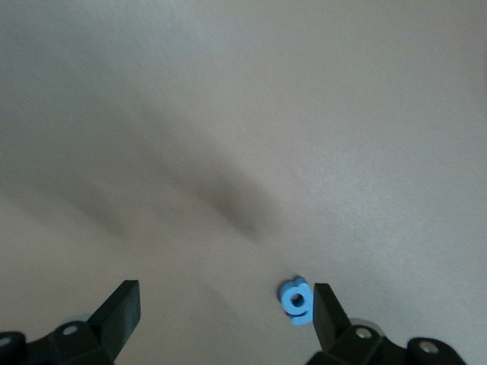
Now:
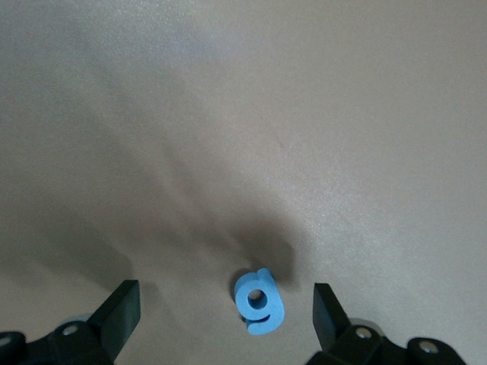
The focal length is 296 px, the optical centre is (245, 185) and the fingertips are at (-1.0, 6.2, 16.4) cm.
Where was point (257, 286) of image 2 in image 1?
[297, 291]
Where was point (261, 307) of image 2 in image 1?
[300, 305]
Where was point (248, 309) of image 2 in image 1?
[291, 307]
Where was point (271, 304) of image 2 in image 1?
[307, 303]
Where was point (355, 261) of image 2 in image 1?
[366, 263]
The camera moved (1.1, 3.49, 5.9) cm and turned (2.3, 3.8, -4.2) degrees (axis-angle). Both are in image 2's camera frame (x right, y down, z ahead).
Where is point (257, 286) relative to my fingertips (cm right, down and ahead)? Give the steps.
In image 1: (297, 291)
Lens distortion: small
With the camera's turn undone = (297, 291) rotated by (-2.3, -3.8, 4.2) degrees = (269, 306)
Disparity in y = 306 - 286 = 20 px
Pixels from centre = 306 - 185 = 121 px
Depth = (focal length · move down - pixels from centre · move ahead) / disparity = (296 · 3.49 - 121 · 5.9) / 20 = (1033.04 - 713.9) / 20 = 319.14 / 20 = 16.0 cm
Right of the camera = (x - centre x) · depth / focal length = (257 - 245) · 16.0 / 296 = 0.6 cm
Down from the camera = (y - centre y) · depth / focal length = (286 - 185) · 16.0 / 296 = 5.5 cm
Offset = (right, down, depth) - fingertips = (0.6, 5.5, 16.0) - (-1.0, 6.2, 16.4) = (1.6, -0.7, -0.4) cm
Between the fingers? yes
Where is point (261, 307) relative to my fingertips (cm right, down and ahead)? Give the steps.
In image 1: (300, 305)
Lens distortion: small
With the camera's turn undone = (300, 305) rotated by (-2.3, -3.8, 4.2) degrees = (271, 321)
Disparity in y = 321 - 307 = 14 px
Pixels from centre = 321 - 185 = 136 px
Depth = (focal length · move down - pixels from centre · move ahead) / disparity = (296 · 3.49 - 136 · 5.9) / 14 = (1033.04 - 802.4) / 14 = 230.64 / 14 = 16.5 cm
Right of the camera = (x - centre x) · depth / focal length = (261 - 245) · 16.5 / 296 = 0.9 cm
Down from the camera = (y - centre y) · depth / focal length = (307 - 185) · 16.5 / 296 = 6.8 cm
Offset = (right, down, depth) - fingertips = (0.9, 6.8, 16.5) - (-1.0, 6.2, 16.4) = (1.9, 0.6, 0.1) cm
Between the fingers? yes
